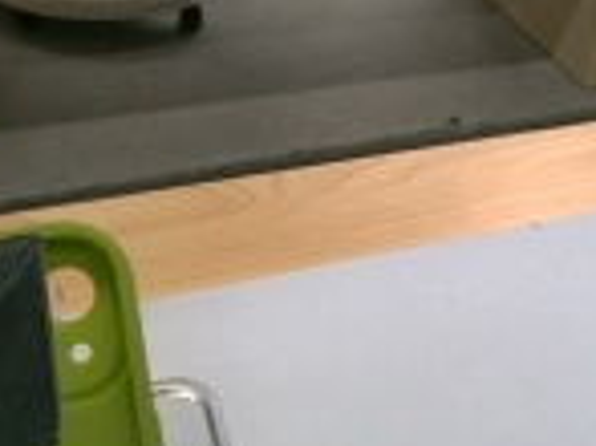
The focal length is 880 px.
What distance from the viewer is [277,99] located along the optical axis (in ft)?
5.425

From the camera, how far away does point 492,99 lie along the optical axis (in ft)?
5.459

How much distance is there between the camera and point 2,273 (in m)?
0.085

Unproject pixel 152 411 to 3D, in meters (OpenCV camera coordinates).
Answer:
(-0.032, 0.041, 0.197)

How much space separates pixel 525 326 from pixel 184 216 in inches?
6.56

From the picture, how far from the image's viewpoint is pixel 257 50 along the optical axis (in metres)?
1.795

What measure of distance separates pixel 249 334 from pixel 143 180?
1.149 meters

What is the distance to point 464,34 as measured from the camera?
1873mm

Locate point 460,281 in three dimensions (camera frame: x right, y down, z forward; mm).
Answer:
(65, 23, 348)

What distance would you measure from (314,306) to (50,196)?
1.148 m

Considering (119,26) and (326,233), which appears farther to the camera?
(119,26)

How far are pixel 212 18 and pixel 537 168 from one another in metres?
1.556

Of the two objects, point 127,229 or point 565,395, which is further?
point 127,229

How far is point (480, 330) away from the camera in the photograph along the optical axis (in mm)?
326

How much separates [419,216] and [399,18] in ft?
5.209

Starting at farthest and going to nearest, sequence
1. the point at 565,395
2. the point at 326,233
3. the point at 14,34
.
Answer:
the point at 14,34 → the point at 326,233 → the point at 565,395

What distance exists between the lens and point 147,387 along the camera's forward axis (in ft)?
0.651

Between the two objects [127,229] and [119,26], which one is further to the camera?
[119,26]

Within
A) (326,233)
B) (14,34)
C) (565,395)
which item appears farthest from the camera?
(14,34)

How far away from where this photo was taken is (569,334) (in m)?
0.324

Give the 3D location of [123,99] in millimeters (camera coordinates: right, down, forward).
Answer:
(-317, -228, 1648)

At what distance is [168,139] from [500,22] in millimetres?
830

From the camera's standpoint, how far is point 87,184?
4.721ft
